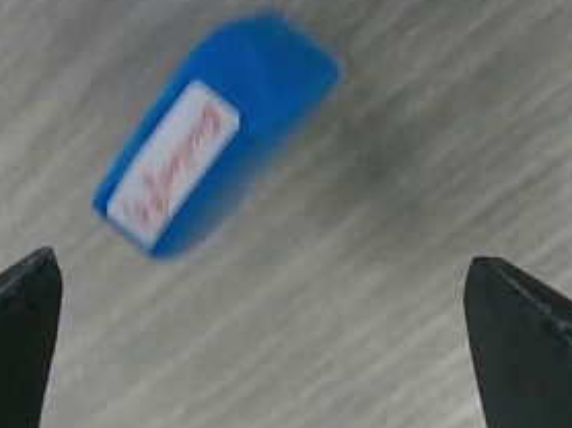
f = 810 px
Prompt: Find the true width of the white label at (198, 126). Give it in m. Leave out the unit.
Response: 0.011

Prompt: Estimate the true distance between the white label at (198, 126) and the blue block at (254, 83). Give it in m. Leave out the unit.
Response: 0.012

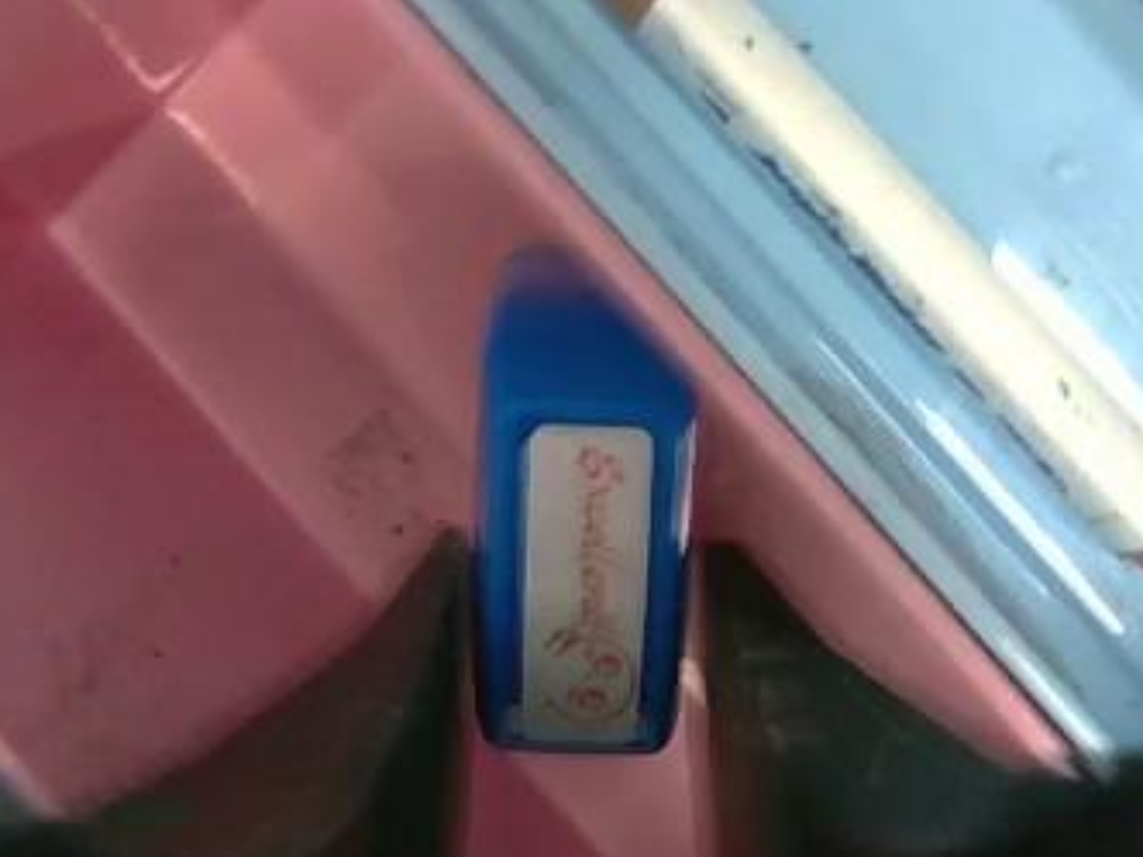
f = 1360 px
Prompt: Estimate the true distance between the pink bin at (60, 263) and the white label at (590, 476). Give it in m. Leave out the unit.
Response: 0.104

